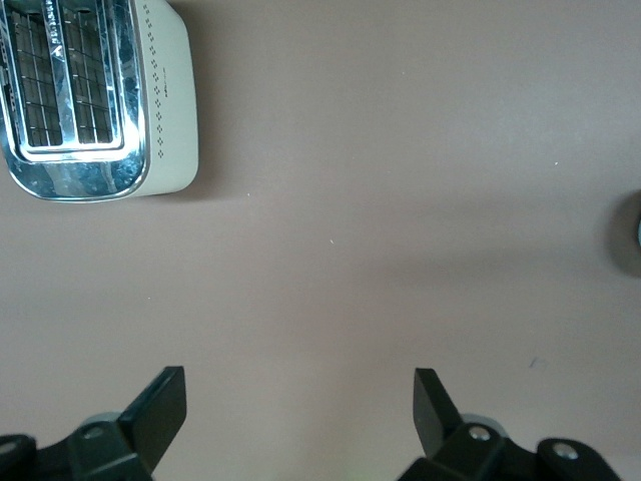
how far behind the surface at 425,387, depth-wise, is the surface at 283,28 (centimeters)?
39.7 centimeters
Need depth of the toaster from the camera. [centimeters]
40.6 centimeters
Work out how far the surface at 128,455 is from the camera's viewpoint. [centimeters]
9.4 centimeters
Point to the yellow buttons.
No yellow buttons visible
